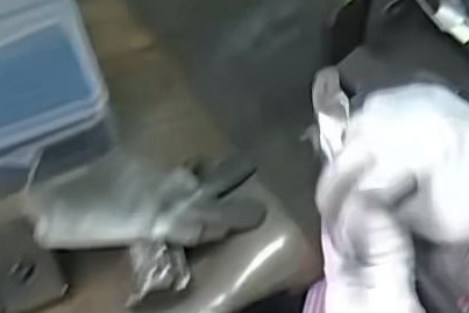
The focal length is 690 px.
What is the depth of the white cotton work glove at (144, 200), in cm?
47.8
